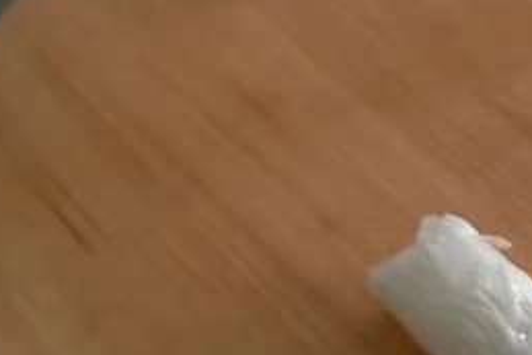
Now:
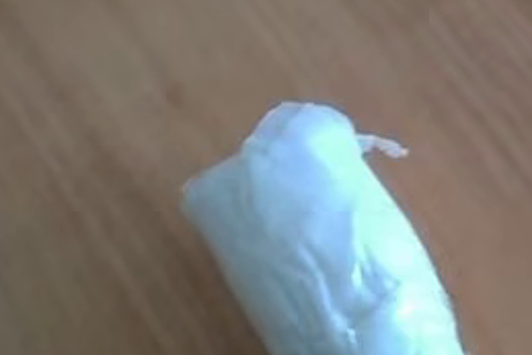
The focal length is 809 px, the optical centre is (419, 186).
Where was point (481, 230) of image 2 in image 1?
out of view
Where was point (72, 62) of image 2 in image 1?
[251, 208]
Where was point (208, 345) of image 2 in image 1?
out of view
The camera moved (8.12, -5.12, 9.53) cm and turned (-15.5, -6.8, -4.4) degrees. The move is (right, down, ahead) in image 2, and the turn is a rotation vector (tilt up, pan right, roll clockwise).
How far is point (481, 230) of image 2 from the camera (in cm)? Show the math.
Same point in image 1: out of view, so can't triangulate
Estimated depth ≈ 23.8 cm
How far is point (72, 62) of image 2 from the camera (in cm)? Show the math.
Same point in image 1: (251, 208)
Lens distortion: small
With the camera's turn undone = (251, 208) rotated by (15.5, 6.8, 4.4) degrees = (353, -23)
Parallax in x = 353 − 72 = 281 px
Pixels from centre = 353 − 419 = -66 px
Depth = (focal length × move right − pixels from centre × move ahead) / parallax = (809 × 8.12 − (-66) × 9.53) / 281 = (6569.08 − (-628.98)) / 281 = 7198.06 / 281 = 25.6 cm
